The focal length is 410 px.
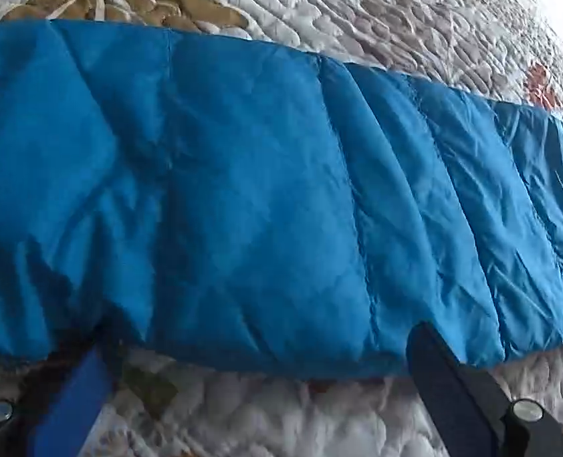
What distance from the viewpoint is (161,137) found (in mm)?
116

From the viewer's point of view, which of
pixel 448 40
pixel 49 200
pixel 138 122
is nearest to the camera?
pixel 49 200

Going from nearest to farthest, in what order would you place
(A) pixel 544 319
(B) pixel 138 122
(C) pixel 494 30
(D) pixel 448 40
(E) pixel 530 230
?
(B) pixel 138 122, (A) pixel 544 319, (E) pixel 530 230, (D) pixel 448 40, (C) pixel 494 30

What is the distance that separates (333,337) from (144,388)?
5.7 centimetres

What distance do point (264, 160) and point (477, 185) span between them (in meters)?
0.111

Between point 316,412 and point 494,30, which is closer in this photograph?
point 316,412

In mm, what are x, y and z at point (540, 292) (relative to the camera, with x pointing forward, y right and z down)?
(162, 121, 30)

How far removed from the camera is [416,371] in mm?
107

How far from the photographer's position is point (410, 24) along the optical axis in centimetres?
25.9

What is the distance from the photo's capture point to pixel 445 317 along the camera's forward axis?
0.444 ft

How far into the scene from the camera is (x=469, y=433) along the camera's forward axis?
0.248 ft

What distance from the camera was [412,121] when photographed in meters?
0.177

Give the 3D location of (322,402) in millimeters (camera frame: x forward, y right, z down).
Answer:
(129, 14, 58)

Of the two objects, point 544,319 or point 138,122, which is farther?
point 544,319

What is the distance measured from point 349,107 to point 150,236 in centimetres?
9.6

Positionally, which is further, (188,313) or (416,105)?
(416,105)

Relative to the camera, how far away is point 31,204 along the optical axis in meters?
0.090

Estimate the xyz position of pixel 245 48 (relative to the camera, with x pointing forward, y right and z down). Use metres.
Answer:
(0.148, -0.014, -0.070)

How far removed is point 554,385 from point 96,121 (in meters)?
0.252

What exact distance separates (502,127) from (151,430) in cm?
23.7

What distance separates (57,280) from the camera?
0.090 m

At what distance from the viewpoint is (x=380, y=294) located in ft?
0.416

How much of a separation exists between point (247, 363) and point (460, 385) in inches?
2.23
